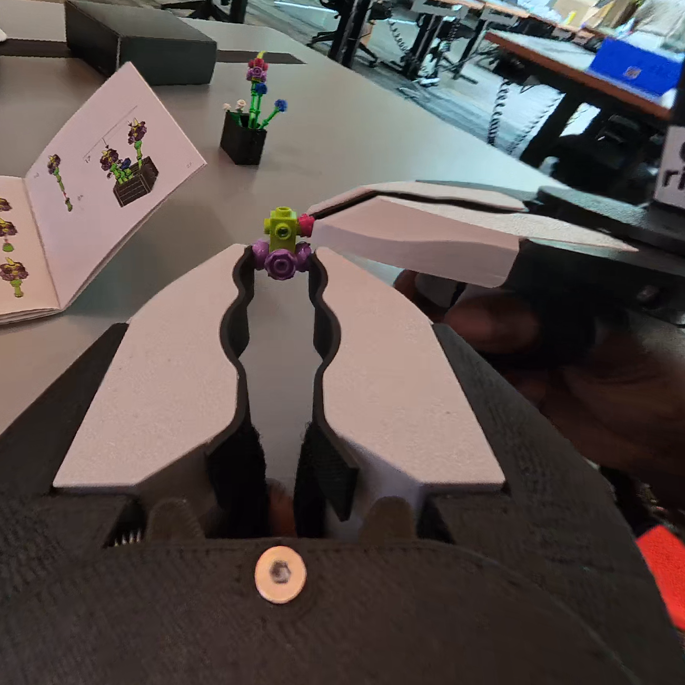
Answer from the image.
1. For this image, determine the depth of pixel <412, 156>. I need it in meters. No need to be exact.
I'd estimate 0.50 m.
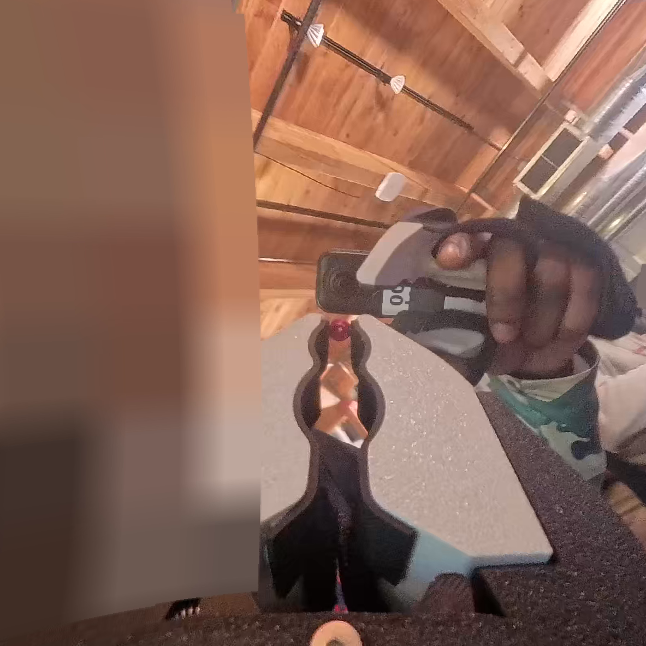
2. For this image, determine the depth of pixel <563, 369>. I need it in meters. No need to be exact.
I'd estimate 0.24 m.
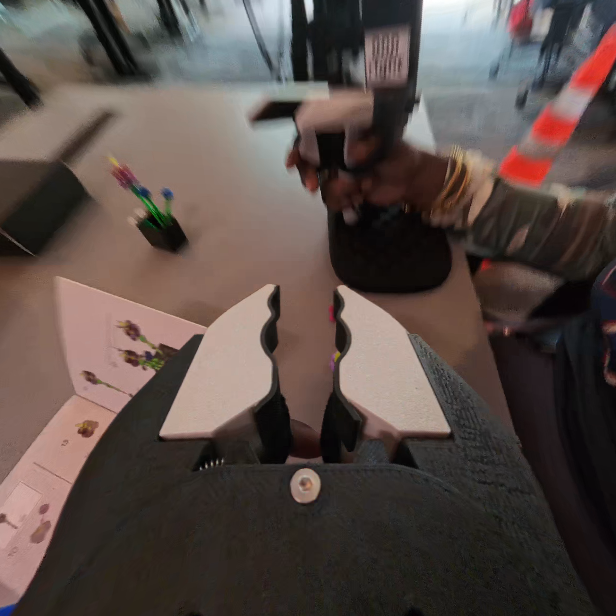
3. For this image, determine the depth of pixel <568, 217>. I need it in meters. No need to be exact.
I'd estimate 0.26 m.
